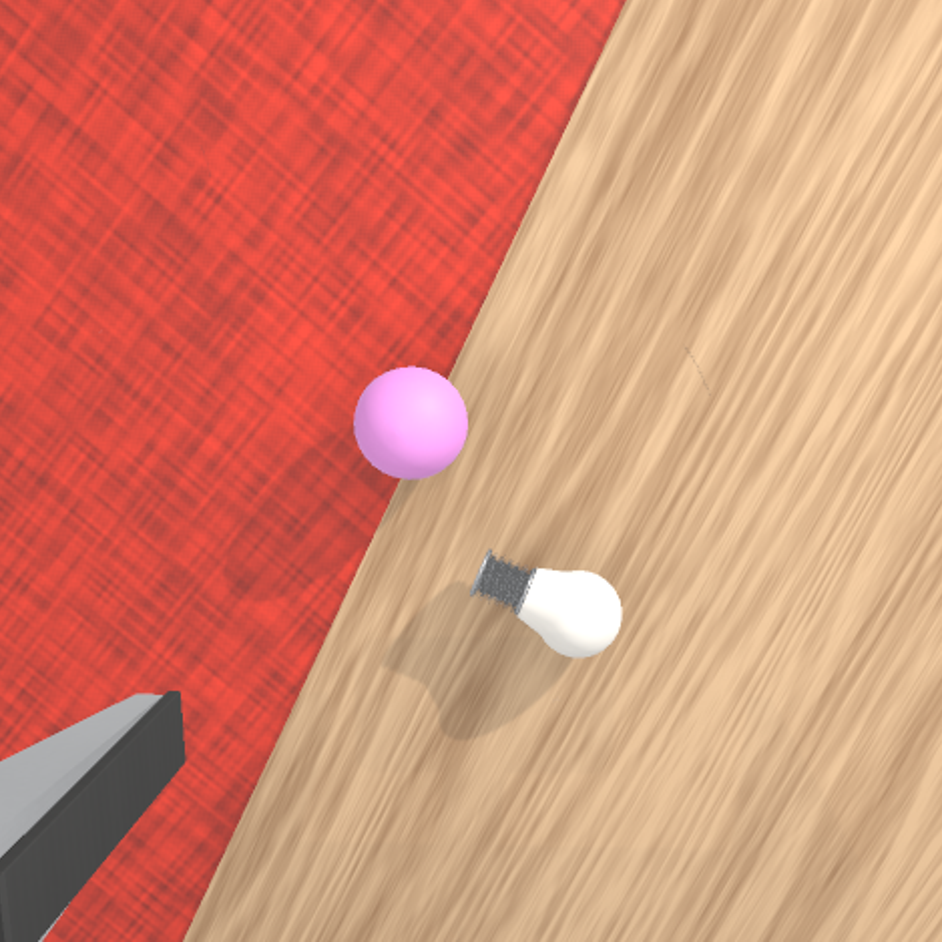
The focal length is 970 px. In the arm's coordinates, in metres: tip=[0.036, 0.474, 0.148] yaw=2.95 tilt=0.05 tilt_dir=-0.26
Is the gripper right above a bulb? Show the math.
Bulb: at (555, 603)
Where the gripper would land: (604, 504)
Gap right in the image ≈ -0.012 m
Gap up in the image ≈ -0.022 m
Image right, in the arm's axes = (cos(yaw), sin(yaw)) = (cos(2.95), sin(2.95)) = (-0.982, 0.190)
Image up, in the arm's axes = (-sin(yaw), cos(yaw)) = (-0.190, -0.982)
Move = gap right · image right + gap up · image up = -0.012 · (-0.982, 0.190) + (-0.022) · (-0.190, -0.982) = (0.016, 0.019) m
New position = tip + move = (0.036, 0.474) + (0.016, 0.019) = (0.052, 0.493) m
Distance to move = √(0.016² + 0.019²) = 0.025 m
Lined up (within 0.02 m)? 0.025 ≥ 0.02, so no
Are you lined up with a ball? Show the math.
Ball: at (410, 422)
Where the gripper would land: (604, 504)
Gap right in the image ≈ -0.047 m
Gap up in the image ≈ 0.026 m
Image right, in the arm's axes = (cos(yaw), sin(yaw)) = (cos(2.95), sin(2.95)) = (-0.982, 0.190)
Image up, in the arm's axes = (-sin(yaw), cos(yaw)) = (-0.190, -0.982)
Move = gap right · image right + gap up · image up = -0.047 · (-0.982, 0.190) + 0.026 · (-0.190, -0.982) = (0.041, -0.034) m
New position = tip + move = (0.036, 0.474) + (0.041, -0.034) = (0.077, 0.440) m
Distance to move = √(0.041² + (-0.034)²) = 0.053 m
Lined up (within 0.02 m)? 0.053 ≥ 0.02, so no
